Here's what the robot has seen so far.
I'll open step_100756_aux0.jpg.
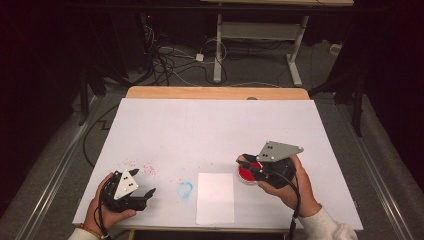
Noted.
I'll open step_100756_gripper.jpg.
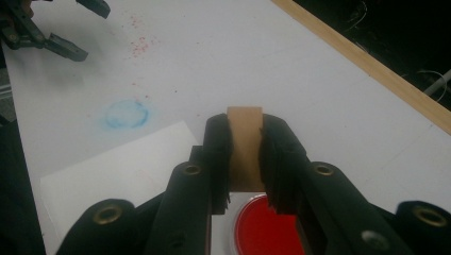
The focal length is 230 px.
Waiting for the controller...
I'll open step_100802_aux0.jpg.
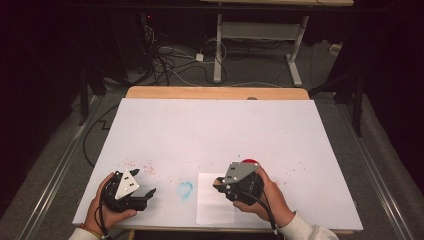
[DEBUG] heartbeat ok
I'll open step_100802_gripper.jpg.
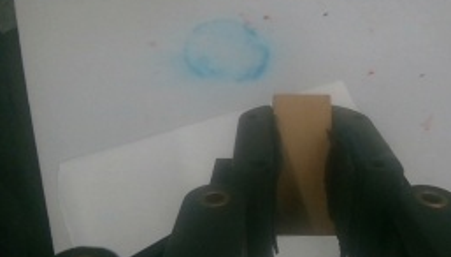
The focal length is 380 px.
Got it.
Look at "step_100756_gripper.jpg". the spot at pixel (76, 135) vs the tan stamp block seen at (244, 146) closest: The tan stamp block seen at (244, 146)
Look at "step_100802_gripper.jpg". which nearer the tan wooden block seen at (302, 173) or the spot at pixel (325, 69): The tan wooden block seen at (302, 173)
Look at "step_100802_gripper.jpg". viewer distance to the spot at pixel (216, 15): 0.234 m
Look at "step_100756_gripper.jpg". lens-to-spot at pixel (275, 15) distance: 0.486 m
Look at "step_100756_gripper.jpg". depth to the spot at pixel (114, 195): 0.219 m
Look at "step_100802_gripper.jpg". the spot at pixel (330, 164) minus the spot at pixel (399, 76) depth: -0.124 m
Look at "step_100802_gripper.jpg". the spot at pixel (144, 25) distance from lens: 0.228 m
